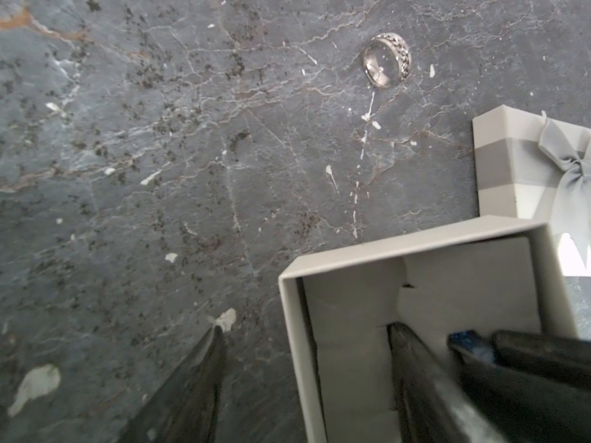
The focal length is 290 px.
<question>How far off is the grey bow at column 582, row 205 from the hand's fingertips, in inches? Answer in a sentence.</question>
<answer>From the fingertips, the distance to the grey bow at column 582, row 205 comes to 5.5in.</answer>
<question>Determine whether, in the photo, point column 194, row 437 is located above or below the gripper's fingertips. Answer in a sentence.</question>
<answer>In the photo, point column 194, row 437 is below the gripper's fingertips.</answer>
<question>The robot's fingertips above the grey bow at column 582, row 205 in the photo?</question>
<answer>No.</answer>
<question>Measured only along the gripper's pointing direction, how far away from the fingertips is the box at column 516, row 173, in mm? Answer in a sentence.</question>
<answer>Only counting the approach direction, the box at column 516, row 173 is forward of the fingertip plane by 51mm.</answer>
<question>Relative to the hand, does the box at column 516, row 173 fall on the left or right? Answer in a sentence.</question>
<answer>To center on the box at column 516, row 173, the arm must translate right.</answer>
